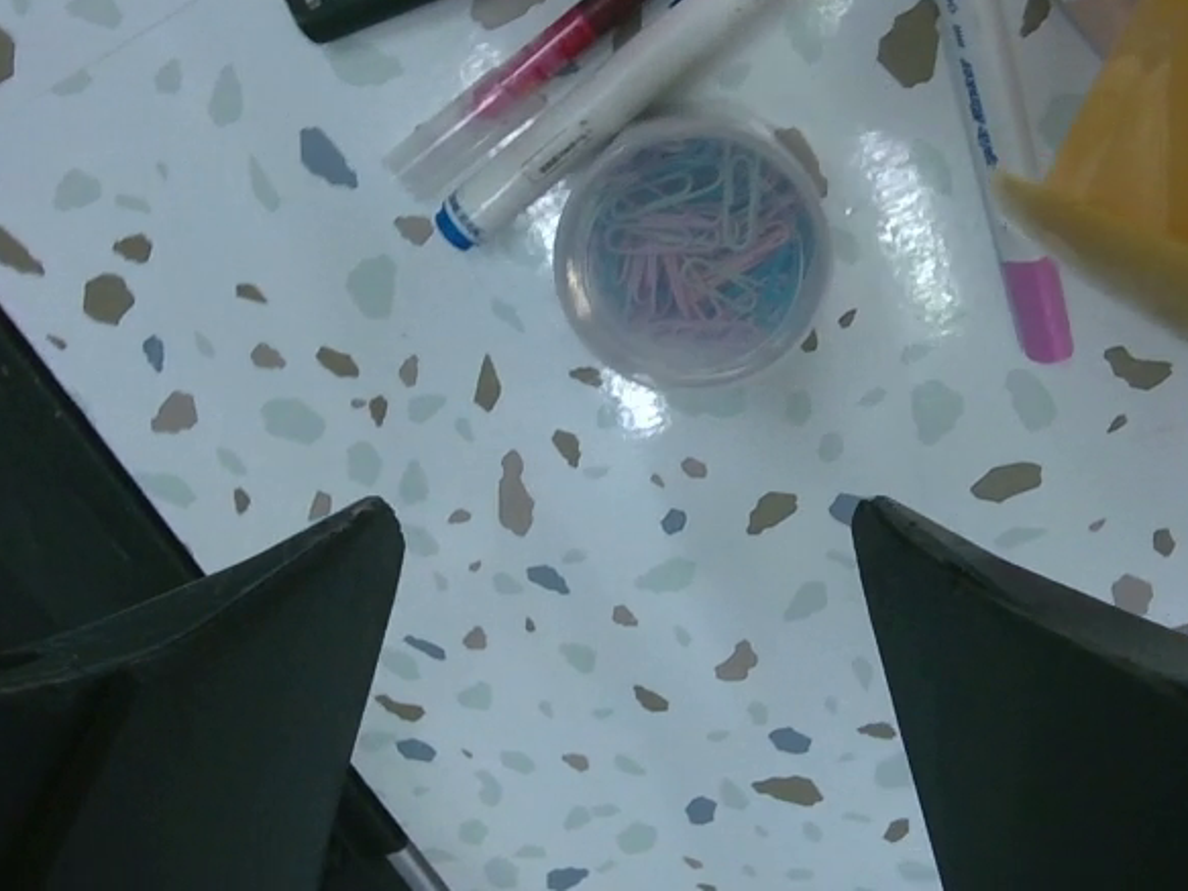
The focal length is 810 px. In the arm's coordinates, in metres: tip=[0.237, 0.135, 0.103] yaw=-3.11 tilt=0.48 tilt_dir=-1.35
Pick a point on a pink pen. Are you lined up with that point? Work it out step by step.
Pink pen: pixel (975, 86)
Going straight down, the gripper lands at: (658, 349)
Offset right in the image ≈ 0.076 m
Offset up in the image ≈ 0.072 m
Image right, in the arm's axes = (cos(yaw), sin(yaw)) = (cos(-3.11), sin(-3.11)) = (-1.000, -0.032)
Image up, in the arm's axes = (-sin(yaw), cos(yaw)) = (0.032, -1.000)
Move = offset right * image right + offset up * image up = 0.076 * (-1.000, -0.032) + 0.072 * (0.032, -1.000) = (-0.074, -0.074) m
Goal = tip + move = (0.237, 0.135) + (-0.074, -0.074) = (0.163, 0.061) m
Distance to move = sqrt((-0.074)^2 + (-0.074)^2) = 0.105 m
Lined up (within 0.02 m)? 0.105 >= 0.02, so no
